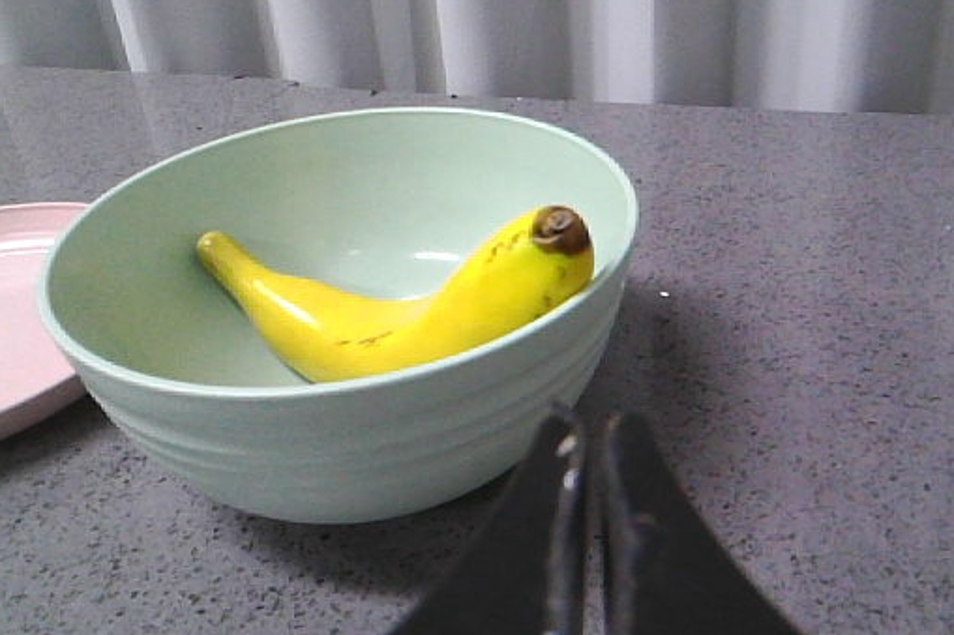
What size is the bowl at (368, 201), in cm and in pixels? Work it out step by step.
Real size ≈ 15.8 cm
Opposite edges: (77, 371), (629, 261)
Size in the image = √((629 - 77)² + (371 - 261)²) = 563 px
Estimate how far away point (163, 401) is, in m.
0.243
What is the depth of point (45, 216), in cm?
48.7
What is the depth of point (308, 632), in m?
0.278
